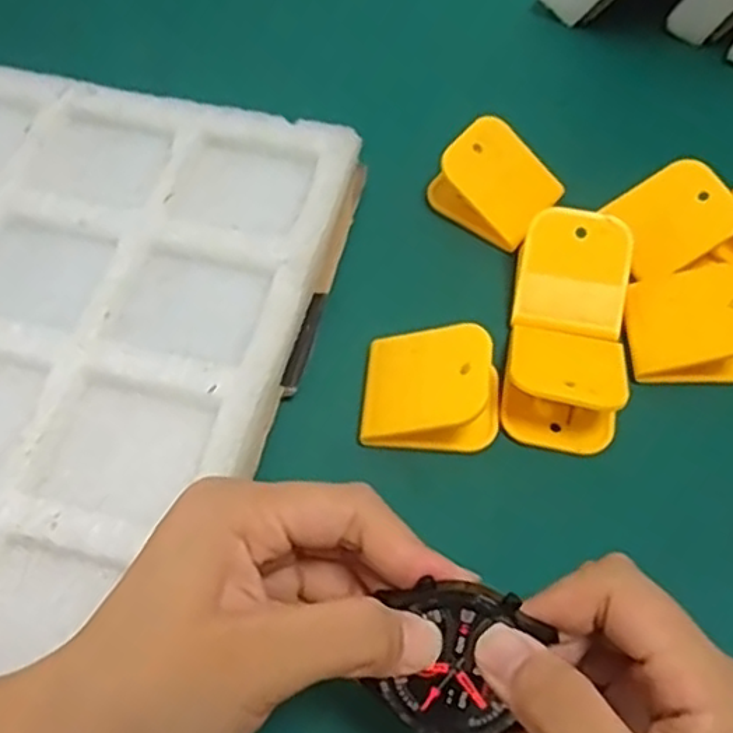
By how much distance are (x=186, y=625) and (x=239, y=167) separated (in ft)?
0.771

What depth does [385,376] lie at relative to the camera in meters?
0.344

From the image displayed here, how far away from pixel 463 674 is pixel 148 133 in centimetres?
28.1

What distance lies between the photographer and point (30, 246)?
1.177 feet

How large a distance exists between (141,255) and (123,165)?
0.166 feet

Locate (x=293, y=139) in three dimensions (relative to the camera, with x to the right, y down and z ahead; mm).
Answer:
(-34, -105, 387)

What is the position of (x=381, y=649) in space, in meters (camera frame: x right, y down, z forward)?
(0.004, 0.071, 0.207)

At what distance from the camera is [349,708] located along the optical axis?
28.0 centimetres

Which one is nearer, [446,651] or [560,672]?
[560,672]

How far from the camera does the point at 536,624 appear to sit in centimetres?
23.2

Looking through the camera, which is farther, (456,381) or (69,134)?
(69,134)

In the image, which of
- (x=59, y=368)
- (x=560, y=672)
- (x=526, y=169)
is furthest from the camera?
(x=526, y=169)

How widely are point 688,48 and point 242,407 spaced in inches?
13.70

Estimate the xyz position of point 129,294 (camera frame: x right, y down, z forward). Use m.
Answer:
(-0.098, -0.030, 0.348)

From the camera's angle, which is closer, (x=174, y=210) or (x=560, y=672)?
(x=560, y=672)

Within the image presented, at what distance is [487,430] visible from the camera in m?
0.338

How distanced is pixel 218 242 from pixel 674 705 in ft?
0.828

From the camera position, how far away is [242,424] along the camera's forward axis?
12.23 inches

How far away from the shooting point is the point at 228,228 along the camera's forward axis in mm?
362

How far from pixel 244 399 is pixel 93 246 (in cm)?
10.2

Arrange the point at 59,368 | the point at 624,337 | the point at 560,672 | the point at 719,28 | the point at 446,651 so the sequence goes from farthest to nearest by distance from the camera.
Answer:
the point at 719,28 → the point at 624,337 → the point at 59,368 → the point at 446,651 → the point at 560,672

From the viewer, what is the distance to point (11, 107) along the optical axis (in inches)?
15.73

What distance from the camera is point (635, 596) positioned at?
0.220 m
